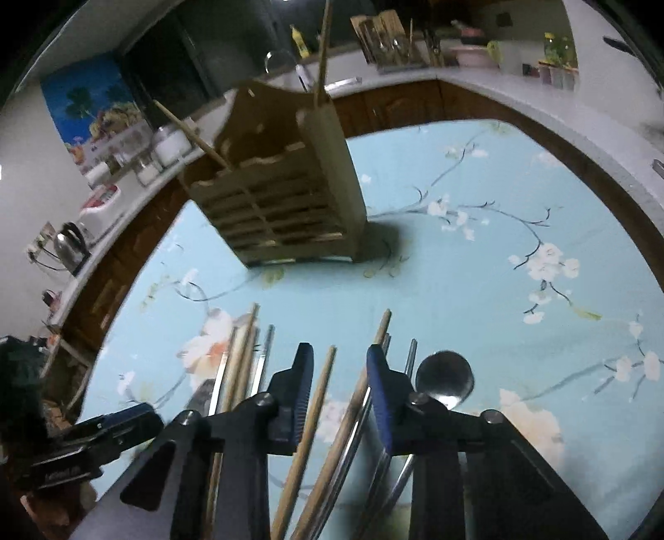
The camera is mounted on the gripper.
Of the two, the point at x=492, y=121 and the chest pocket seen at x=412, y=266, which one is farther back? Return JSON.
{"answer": null}
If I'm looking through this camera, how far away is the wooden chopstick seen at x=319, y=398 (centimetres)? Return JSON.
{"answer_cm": 16.2}
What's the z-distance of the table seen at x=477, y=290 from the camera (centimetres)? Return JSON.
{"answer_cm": 17.2}
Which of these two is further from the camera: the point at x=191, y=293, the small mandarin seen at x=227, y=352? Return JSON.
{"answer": null}
